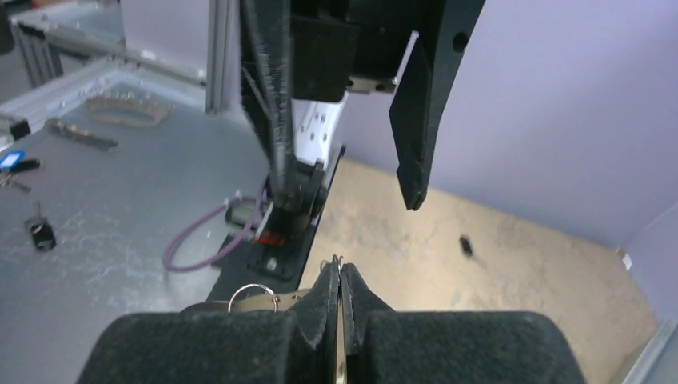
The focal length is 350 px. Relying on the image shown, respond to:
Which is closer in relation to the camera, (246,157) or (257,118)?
(257,118)

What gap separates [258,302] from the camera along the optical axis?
0.444m

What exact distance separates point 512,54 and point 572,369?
2.375ft

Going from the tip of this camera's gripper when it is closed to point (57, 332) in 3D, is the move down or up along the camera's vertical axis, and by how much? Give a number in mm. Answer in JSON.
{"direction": "down", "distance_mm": 118}

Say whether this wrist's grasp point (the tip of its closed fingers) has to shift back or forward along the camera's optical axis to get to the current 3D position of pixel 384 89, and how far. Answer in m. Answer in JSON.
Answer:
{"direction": "forward", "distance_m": 0.069}

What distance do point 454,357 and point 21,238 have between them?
60.7 centimetres

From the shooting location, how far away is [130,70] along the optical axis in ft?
2.651

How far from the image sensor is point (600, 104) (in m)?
0.663

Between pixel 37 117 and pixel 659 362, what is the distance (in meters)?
1.040

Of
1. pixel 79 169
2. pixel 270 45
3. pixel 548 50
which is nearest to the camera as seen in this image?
pixel 270 45

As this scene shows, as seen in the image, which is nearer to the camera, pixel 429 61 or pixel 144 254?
pixel 429 61

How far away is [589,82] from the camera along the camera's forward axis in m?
0.644

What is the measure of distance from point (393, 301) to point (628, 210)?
64.6 centimetres

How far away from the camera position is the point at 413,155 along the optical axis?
174 mm

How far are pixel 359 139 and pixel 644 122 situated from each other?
56.9 cm

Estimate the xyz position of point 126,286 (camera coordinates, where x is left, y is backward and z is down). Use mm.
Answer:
(283, -446, 118)

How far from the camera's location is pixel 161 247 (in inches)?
19.70

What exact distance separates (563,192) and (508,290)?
0.315 metres

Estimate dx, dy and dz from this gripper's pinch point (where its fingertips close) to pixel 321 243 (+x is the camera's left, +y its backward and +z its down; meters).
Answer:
(0.038, -0.452, 0.046)

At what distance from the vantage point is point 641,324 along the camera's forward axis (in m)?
0.674

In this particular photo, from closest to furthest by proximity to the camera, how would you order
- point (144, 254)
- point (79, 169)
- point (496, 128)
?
point (144, 254) → point (79, 169) → point (496, 128)

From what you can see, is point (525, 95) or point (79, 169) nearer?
point (79, 169)

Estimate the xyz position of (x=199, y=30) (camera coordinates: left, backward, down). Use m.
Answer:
(0.355, -0.839, -0.402)

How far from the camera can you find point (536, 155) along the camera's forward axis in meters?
0.751

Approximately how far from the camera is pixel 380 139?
789 mm

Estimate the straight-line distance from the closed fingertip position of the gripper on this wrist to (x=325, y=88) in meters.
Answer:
0.114

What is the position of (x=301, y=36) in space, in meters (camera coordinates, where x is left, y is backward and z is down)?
(0.022, -0.175, -0.081)
